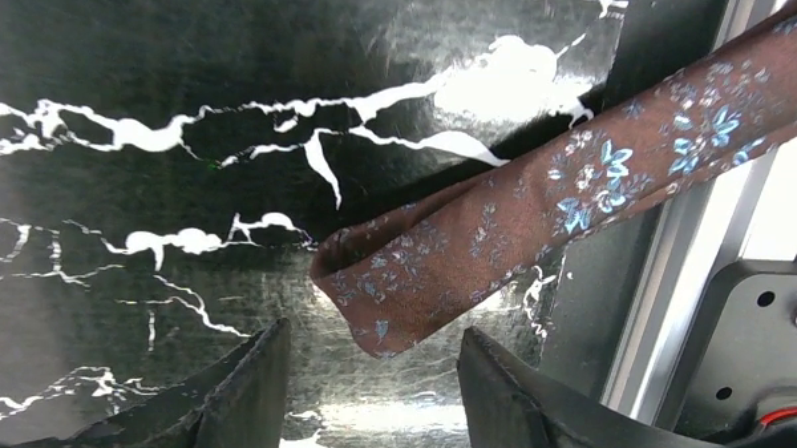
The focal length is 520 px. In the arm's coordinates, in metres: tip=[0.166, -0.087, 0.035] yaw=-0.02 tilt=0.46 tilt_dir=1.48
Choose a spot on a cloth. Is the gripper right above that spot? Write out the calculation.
Cloth: pixel (403, 273)
Going straight down, the gripper lands at: (371, 339)
Offset right in the picture ~ 0.009 m
Offset up in the picture ~ 0.021 m
Picture right, in the arm's axes = (cos(yaw), sin(yaw)) = (cos(-0.02), sin(-0.02)) = (1.000, -0.020)
Picture up, in the arm's axes = (-sin(yaw), cos(yaw)) = (0.020, 1.000)
Move = offset right * picture right + offset up * picture up = 0.009 * (1.000, -0.020) + 0.021 * (0.020, 1.000) = (0.009, 0.021) m
New position = tip + move = (0.166, -0.087) + (0.009, 0.021) = (0.175, -0.066) m
Distance to move = sqrt(0.009**2 + 0.021**2) = 0.023 m
Lined up (within 0.02 m)? 0.023 >= 0.02, so no
